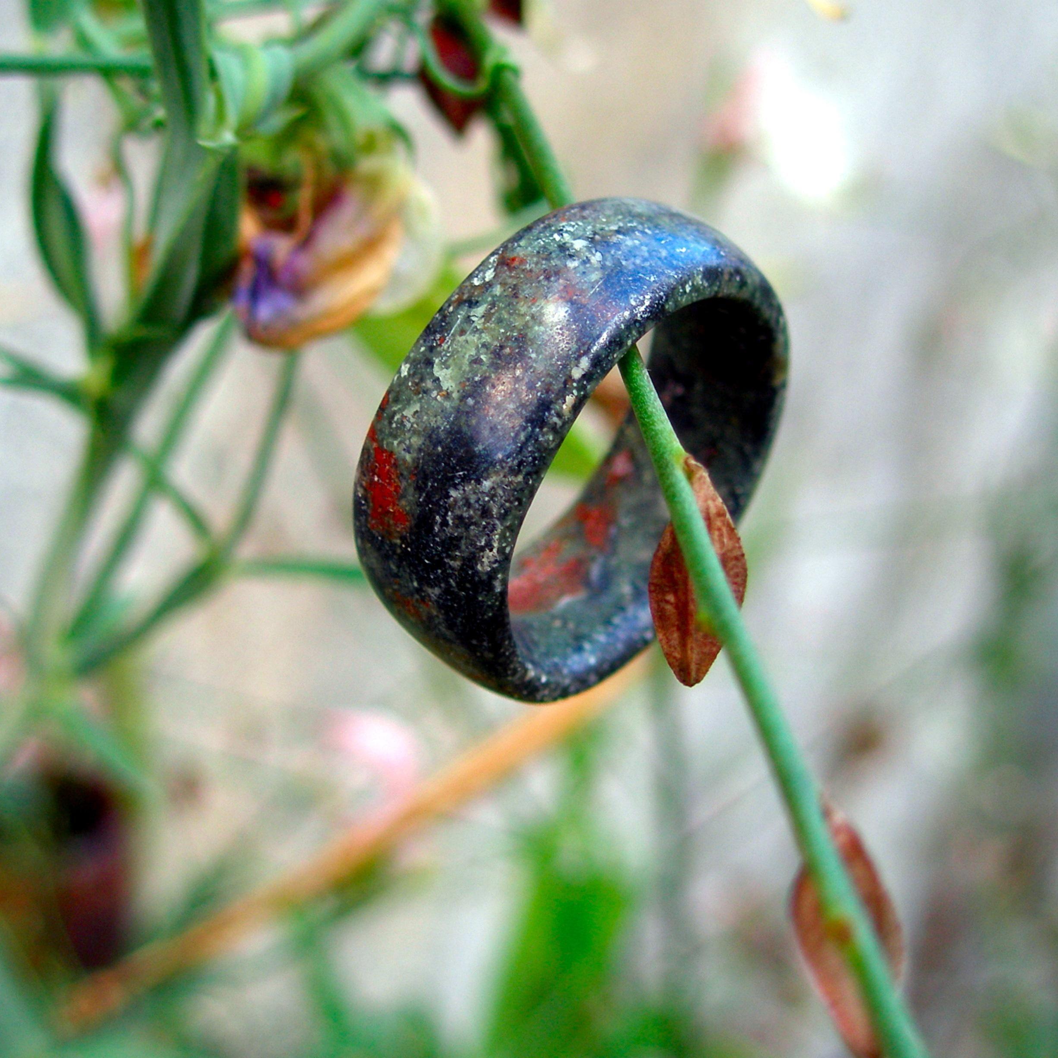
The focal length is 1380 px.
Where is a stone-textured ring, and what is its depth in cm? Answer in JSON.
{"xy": [522, 419], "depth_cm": 5.8}
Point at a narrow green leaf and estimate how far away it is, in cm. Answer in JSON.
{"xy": [62, 227], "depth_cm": 7.9}
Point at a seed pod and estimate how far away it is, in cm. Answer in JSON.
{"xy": [829, 944], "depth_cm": 6.4}
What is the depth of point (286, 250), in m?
0.07
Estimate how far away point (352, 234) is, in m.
0.07
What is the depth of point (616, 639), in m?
0.07
